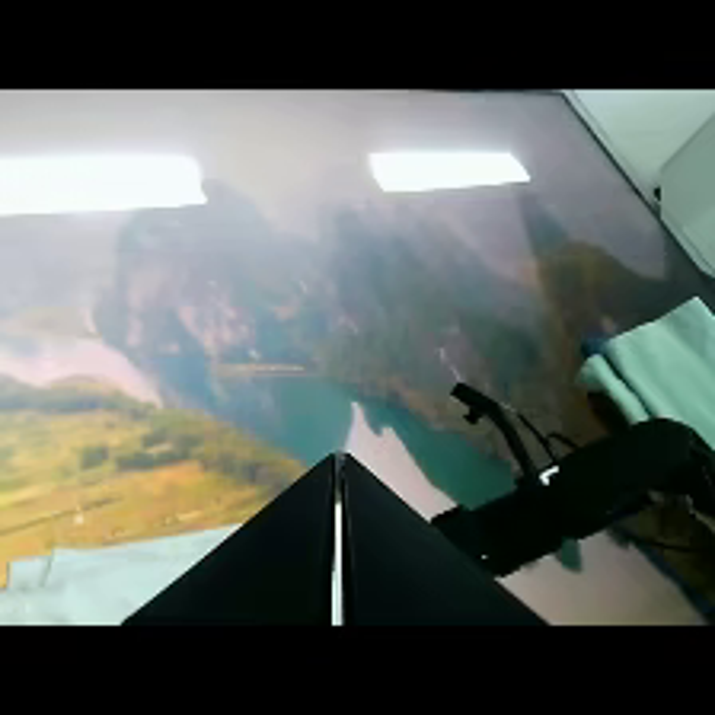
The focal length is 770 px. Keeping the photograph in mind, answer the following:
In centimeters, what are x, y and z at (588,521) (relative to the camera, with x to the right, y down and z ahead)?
(19.2, 11.4, 57.6)

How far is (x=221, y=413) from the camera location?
2.245 ft

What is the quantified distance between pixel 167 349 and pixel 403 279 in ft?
0.975

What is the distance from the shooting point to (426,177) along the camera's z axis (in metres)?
0.990

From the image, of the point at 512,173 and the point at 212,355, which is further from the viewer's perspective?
the point at 512,173

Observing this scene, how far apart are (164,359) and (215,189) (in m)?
0.237

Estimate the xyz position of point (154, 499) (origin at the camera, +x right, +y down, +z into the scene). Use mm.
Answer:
(-144, 104, 618)

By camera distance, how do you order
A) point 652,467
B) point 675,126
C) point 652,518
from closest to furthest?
point 652,467 < point 652,518 < point 675,126

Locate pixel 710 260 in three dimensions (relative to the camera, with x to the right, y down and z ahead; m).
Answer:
(0.550, -0.160, 1.118)

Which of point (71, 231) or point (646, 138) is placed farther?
point (646, 138)

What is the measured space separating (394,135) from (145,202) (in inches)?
14.95

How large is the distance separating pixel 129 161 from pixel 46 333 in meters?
0.245

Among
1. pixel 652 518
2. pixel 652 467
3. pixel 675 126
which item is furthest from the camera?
pixel 675 126

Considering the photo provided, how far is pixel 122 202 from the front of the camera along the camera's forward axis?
2.559 ft

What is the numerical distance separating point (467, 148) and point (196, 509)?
67.4 centimetres

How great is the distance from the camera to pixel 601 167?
1.161 meters

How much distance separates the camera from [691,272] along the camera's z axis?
42.97 inches

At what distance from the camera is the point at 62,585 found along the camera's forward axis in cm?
56.1

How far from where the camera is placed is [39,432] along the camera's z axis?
2.010 feet

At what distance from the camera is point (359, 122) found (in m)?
1.004

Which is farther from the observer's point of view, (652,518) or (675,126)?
(675,126)

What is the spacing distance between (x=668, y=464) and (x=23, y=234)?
1.943 feet

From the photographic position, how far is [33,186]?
29.50 inches
